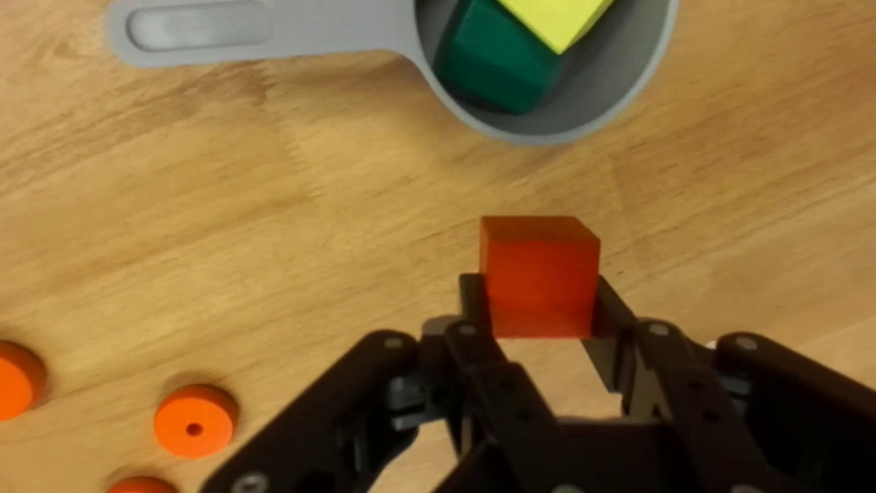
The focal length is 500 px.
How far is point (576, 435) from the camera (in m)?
0.09
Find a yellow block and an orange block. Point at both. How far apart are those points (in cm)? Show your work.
Yellow block: at (561, 19), depth ≈ 16.0 cm
Orange block: at (539, 250), depth ≈ 14.5 cm
Offset across the image ≈ 7.4 cm
Depth offset = 16.0 − 14.5 = 1.5 cm
Total distance = √(offset across the image² + depth offset²) = √(7.4² + 1.5²) = 7.6 cm
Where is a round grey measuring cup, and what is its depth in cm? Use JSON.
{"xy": [168, 33], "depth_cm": 14.3}
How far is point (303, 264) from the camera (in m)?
0.23
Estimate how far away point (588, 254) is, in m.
0.15
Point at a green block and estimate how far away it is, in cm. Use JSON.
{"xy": [497, 66], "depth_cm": 17.5}
